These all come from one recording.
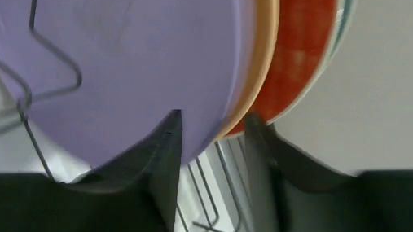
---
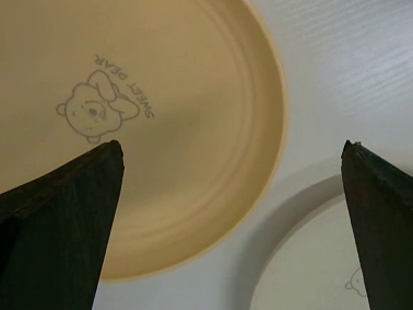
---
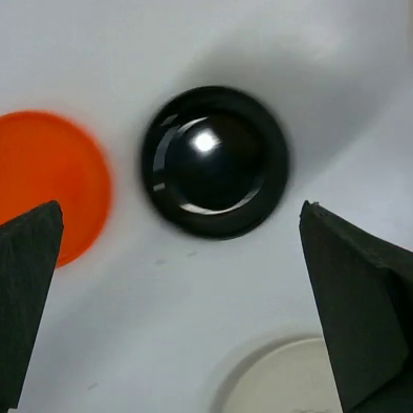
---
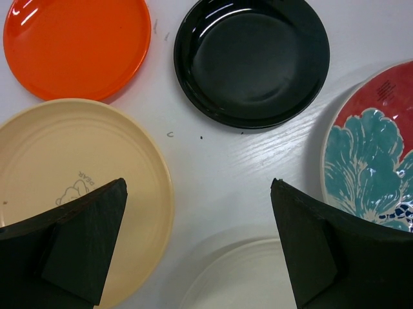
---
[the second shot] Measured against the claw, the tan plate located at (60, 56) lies left.
